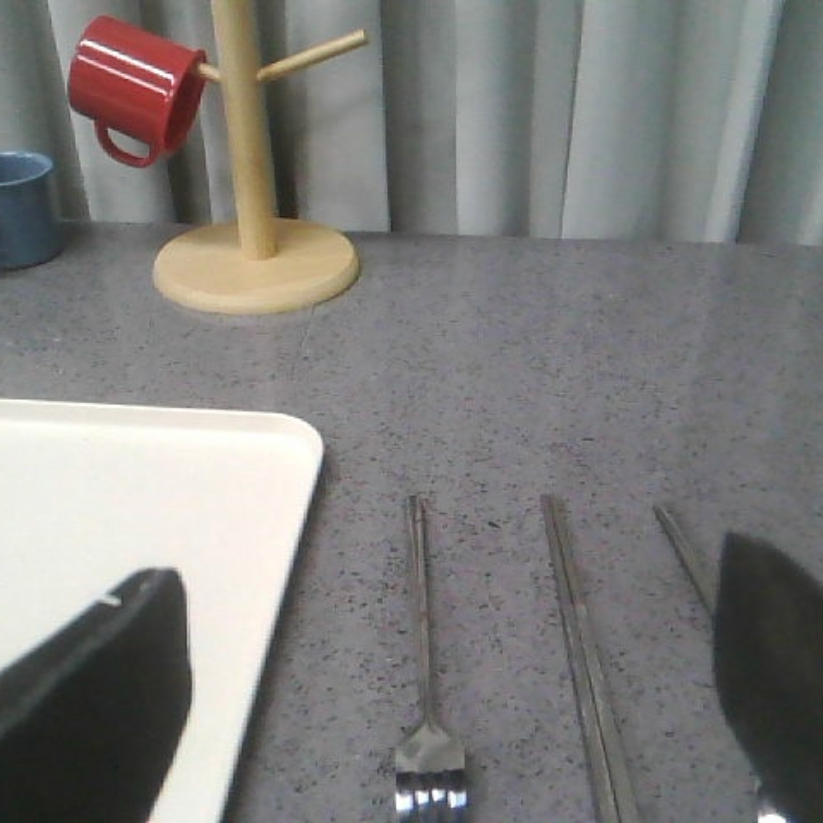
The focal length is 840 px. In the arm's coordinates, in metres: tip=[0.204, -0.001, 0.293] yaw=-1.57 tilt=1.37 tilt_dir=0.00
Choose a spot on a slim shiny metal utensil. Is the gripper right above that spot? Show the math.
Slim shiny metal utensil: pixel (612, 789)
Spot straight below the gripper: below the picture
Error right in the picture: about 0.049 m
Error up in the picture: about 0.094 m
Picture right, in the arm's axes = (cos(yaw), sin(yaw)) = (cos(-1.57), sin(-1.57)) = (0.001, -1.000)
Picture up, in the arm's axes = (-sin(yaw), cos(yaw)) = (1.000, 0.001)
Move = error right * picture right + error up * picture up = 0.049 * (0.001, -1.000) + 0.094 * (1.000, 0.001) = (0.094, -0.049) m
New position = tip + move = (0.204, -0.001) + (0.094, -0.049) = (0.298, -0.050) m
Distance to move = sqrt(0.094^2 + (-0.049)^2) = 0.106 m
Lined up (within 0.02 m)? 0.106 >= 0.02, so no
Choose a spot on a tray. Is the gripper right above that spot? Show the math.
Tray: pixel (33, 501)
Spot straight below the gripper: below the picture
Error right in the picture: about -0.203 m
Error up in the picture: about 0.233 m
Picture right, in the arm's axes = (cos(yaw), sin(yaw)) = (cos(-1.57), sin(-1.57)) = (0.001, -1.000)
Picture up, in the arm's axes = (-sin(yaw), cos(yaw)) = (1.000, 0.001)
Move = error right * picture right + error up * picture up = -0.203 * (0.001, -1.000) + 0.233 * (1.000, 0.001) = (0.233, 0.203) m
New position = tip + move = (0.204, -0.001) + (0.233, 0.203) = (0.437, 0.202) m
Distance to move = sqrt(0.233^2 + 0.203^2) = 0.309 m
Lined up (within 0.02 m)? 0.309 >= 0.02, so no
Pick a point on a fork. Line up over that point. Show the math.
Fork: pixel (431, 762)
Spot straight below the gripper: below the picture
Error right in the picture: about -0.013 m
Error up in the picture: about 0.098 m
Picture right, in the arm's axes = (cos(yaw), sin(yaw)) = (cos(-1.57), sin(-1.57)) = (0.001, -1.000)
Picture up, in the arm's axes = (-sin(yaw), cos(yaw)) = (1.000, 0.001)
Move = error right * picture right + error up * picture up = -0.013 * (0.001, -1.000) + 0.098 * (1.000, 0.001) = (0.098, 0.013) m
New position = tip + move = (0.204, -0.001) + (0.098, 0.013) = (0.302, 0.012) m
Distance to move = sqrt(0.098^2 + 0.013^2) = 0.099 m
Lined up to begin with (within 0.02 m)? 0.099 >= 0.02, so no
